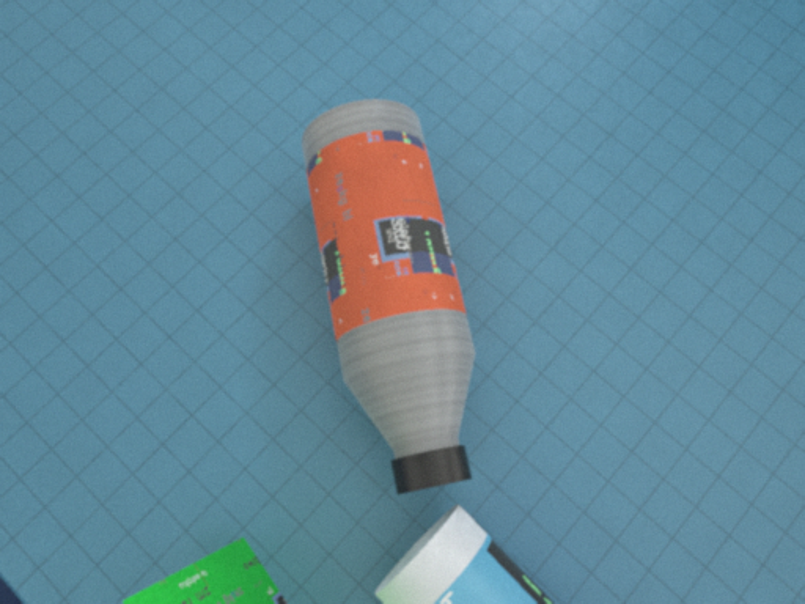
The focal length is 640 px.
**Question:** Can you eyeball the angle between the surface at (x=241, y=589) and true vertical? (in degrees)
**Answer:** 16

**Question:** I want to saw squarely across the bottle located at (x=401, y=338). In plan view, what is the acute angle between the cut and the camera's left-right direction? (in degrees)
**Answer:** 13

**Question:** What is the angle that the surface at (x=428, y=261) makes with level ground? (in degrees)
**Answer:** 32

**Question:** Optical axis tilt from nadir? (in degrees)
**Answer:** 17

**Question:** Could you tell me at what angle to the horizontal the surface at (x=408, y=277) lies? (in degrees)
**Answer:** 10

